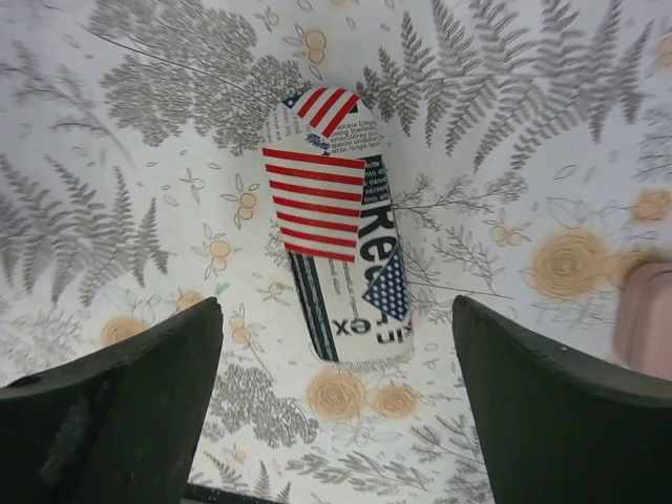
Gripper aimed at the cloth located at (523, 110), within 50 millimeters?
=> no
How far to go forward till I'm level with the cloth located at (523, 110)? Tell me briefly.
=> Estimated 122 millimeters.
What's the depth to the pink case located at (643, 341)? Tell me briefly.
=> 231 millimeters.
